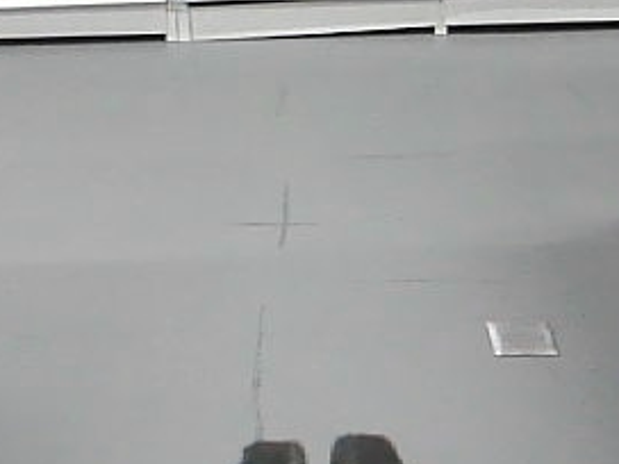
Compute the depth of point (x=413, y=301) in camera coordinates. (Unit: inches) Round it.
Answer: ~86 inches.
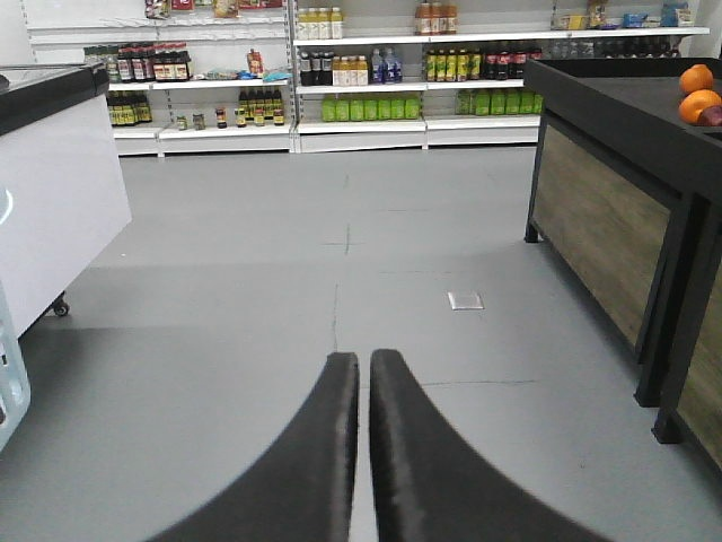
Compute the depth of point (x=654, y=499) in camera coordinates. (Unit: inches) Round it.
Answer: ~48 inches.
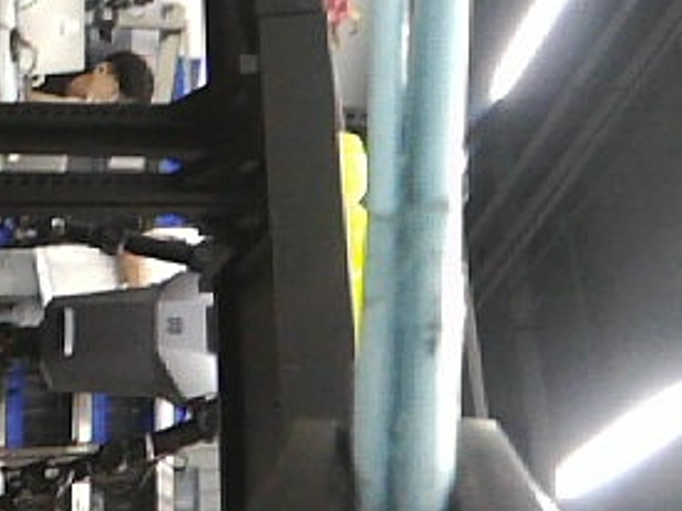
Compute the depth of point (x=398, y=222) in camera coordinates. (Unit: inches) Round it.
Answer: ~5 inches.
